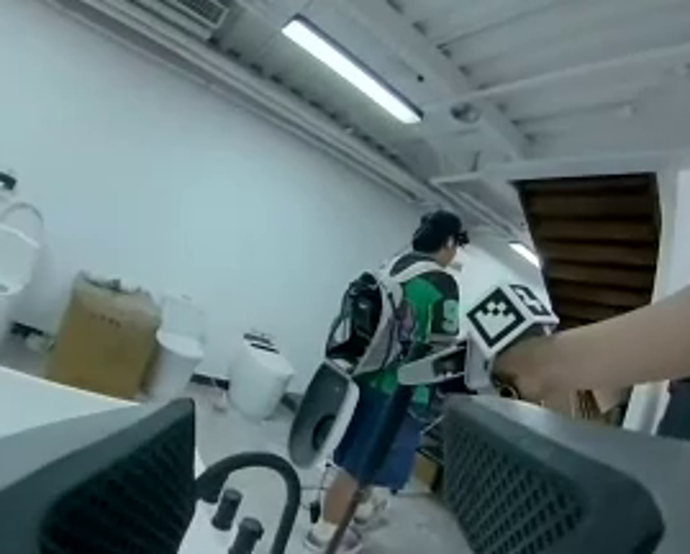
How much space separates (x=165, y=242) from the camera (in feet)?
9.924

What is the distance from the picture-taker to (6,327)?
2063 mm

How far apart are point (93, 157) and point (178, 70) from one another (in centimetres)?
102.9

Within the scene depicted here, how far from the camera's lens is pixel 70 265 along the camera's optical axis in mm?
2607

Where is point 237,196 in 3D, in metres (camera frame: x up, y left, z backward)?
(0.718, 0.971, -3.339)

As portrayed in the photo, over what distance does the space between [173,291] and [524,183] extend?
336.9 cm

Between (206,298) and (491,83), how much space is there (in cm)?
290.0

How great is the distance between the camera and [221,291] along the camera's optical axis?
337.1cm

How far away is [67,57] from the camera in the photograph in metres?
2.310

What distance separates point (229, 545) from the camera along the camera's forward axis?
715mm

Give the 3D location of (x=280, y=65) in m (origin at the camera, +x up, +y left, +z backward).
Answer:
(1.895, 0.570, -3.109)

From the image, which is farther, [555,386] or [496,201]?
[496,201]

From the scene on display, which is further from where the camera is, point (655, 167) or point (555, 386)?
point (655, 167)

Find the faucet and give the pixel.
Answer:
(280, 503)

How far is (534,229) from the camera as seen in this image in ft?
12.365

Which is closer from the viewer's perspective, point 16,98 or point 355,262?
point 16,98

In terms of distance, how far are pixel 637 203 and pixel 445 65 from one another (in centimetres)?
208.2

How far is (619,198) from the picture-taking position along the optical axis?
2.962 metres
